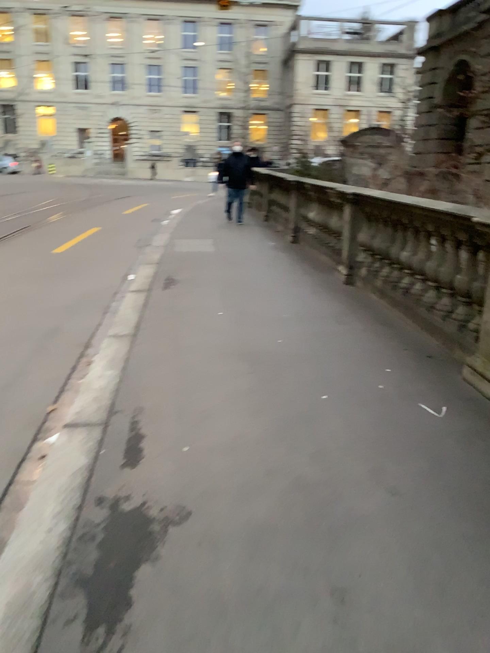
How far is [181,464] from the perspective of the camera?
2631mm

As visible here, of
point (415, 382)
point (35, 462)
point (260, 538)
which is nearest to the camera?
point (260, 538)

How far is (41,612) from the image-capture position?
178cm

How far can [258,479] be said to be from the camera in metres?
2.51

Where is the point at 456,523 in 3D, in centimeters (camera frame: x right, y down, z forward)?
(87, 83, 219)

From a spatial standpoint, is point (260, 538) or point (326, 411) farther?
point (326, 411)

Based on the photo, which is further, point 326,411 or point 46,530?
point 326,411

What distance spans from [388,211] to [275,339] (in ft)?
5.43

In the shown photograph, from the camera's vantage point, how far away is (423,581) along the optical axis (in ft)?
6.24

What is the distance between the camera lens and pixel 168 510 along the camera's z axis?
2.29 meters

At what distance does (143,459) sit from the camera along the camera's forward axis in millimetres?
2674

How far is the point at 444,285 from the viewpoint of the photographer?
4320mm

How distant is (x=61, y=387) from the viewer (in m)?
3.69

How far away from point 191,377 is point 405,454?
1523 mm

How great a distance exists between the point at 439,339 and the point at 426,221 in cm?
98

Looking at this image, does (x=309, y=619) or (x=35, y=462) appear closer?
(x=309, y=619)

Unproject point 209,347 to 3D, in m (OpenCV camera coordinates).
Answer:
(-0.27, 0.21, 4.17)

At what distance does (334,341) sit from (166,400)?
1546 millimetres

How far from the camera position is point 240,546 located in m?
2.08

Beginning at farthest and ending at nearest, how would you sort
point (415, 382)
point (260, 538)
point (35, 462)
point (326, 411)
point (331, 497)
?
point (415, 382), point (326, 411), point (35, 462), point (331, 497), point (260, 538)

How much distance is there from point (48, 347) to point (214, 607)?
10.1 feet

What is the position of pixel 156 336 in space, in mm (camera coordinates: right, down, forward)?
(-719, 142, 4391)

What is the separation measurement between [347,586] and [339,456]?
2.78 ft
